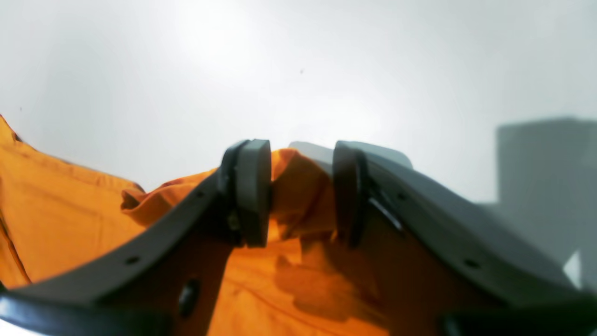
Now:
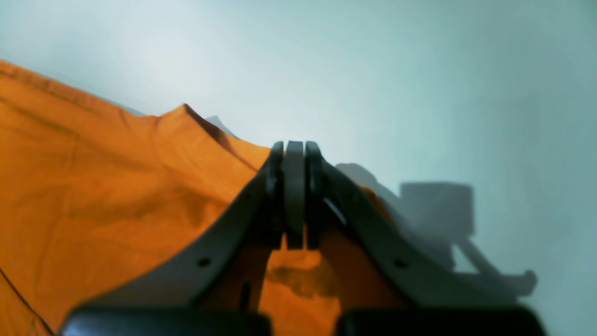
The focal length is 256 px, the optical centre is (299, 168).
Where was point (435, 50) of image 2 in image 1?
out of view
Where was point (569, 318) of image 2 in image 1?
out of view
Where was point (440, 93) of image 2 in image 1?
out of view
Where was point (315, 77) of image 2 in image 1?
out of view
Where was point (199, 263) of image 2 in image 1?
on the gripper
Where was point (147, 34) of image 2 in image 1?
out of view
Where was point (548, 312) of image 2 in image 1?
out of view
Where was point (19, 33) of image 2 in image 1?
out of view
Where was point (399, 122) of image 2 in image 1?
out of view
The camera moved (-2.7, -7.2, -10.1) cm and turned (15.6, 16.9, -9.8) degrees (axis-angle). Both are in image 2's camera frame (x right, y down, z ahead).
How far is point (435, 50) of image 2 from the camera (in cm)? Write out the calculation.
In image 1: out of view, so can't triangulate
Depth: about 18.3 cm
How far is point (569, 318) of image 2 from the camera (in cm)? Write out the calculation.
In image 1: out of view, so can't triangulate
Depth: about 15.9 cm
